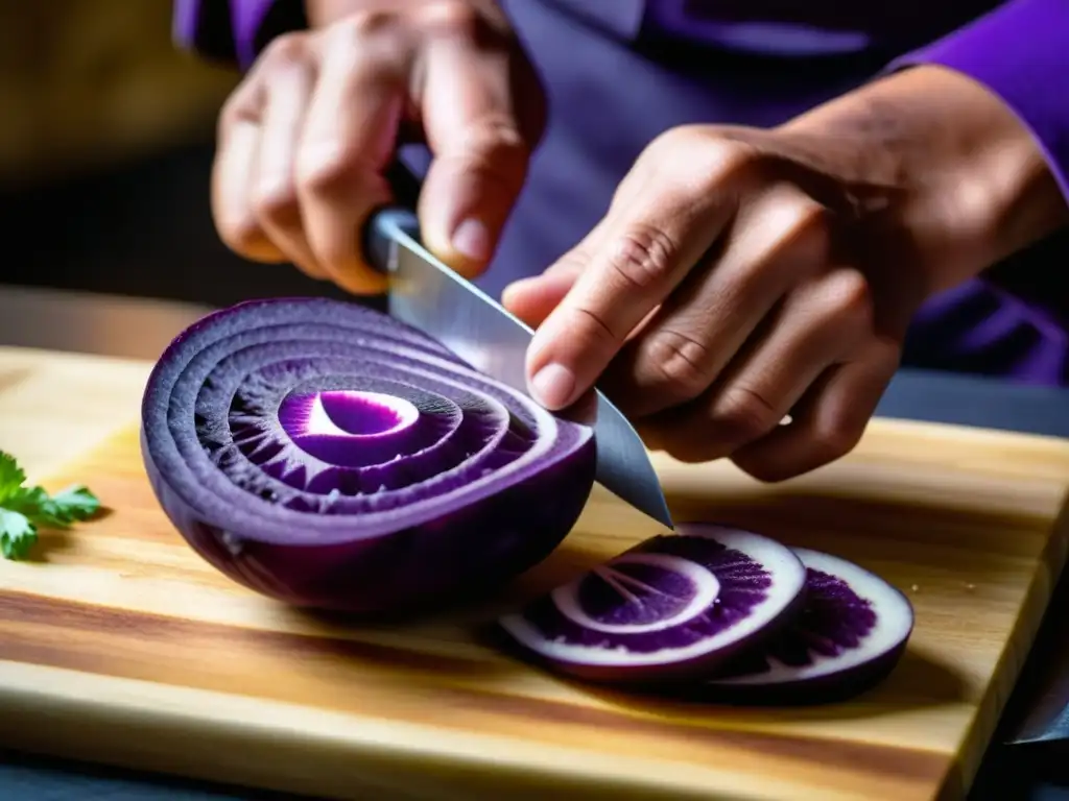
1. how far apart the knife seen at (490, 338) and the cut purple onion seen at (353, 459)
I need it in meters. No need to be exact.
0.07
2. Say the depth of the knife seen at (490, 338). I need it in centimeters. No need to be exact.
54
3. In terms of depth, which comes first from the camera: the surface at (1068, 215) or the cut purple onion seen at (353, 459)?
cut purple onion seen at (353, 459)
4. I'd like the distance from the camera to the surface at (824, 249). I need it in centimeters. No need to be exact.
52
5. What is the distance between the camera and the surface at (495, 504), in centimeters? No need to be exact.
47
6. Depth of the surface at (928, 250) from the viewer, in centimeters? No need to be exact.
56
